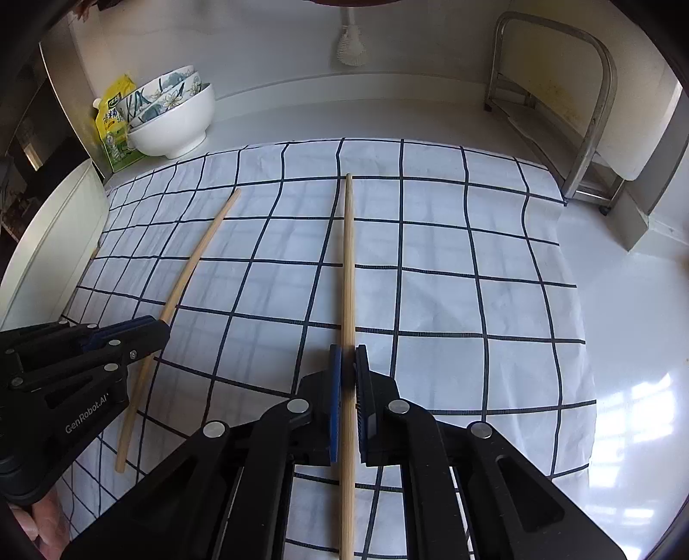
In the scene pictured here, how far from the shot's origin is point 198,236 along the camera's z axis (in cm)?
18.4

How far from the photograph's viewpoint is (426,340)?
128 millimetres

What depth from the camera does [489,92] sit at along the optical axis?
251mm

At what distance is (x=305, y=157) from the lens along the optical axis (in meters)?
0.19

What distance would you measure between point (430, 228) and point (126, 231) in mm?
296

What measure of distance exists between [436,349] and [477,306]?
0.04 meters

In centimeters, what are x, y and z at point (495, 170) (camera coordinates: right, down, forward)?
(10.8, -8.9, 15.6)

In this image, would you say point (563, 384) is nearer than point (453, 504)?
No

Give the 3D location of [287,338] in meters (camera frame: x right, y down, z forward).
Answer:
(-0.032, 0.024, 0.137)

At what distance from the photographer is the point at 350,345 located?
127 mm

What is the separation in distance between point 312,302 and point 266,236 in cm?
6.5

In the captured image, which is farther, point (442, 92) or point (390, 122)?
point (442, 92)

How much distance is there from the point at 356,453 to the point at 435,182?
175 millimetres

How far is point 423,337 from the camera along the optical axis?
0.424 feet

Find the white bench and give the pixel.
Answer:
[625, 345]

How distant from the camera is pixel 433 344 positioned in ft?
0.41

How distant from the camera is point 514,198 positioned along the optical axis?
153 millimetres

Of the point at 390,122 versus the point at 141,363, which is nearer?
the point at 141,363
